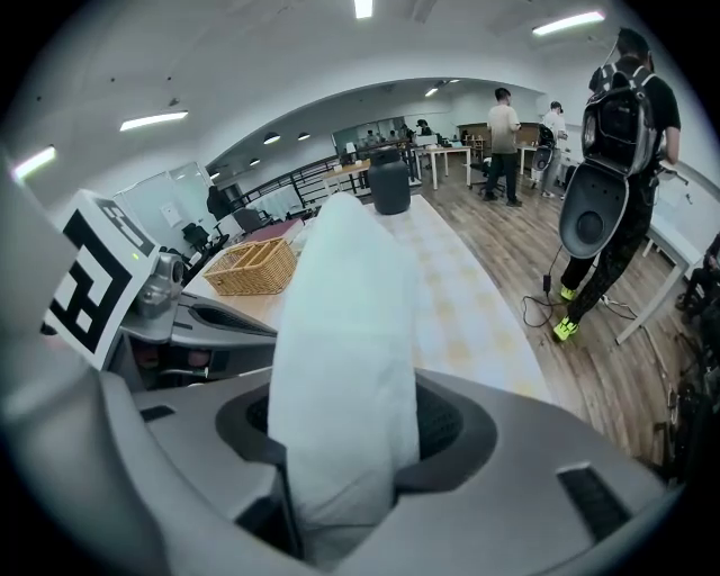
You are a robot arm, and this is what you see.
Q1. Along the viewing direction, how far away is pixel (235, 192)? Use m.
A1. I'd say 3.813 m.

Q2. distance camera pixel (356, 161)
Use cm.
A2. That's 222.8 cm.

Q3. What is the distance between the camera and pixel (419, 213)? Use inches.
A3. Depth: 20.6 in.

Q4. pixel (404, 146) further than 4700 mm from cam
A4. no

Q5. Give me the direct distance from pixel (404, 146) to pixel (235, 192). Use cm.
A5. Close to 448.3 cm.

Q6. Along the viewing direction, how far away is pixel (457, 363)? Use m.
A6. The camera is 0.192 m from pixel (457, 363).

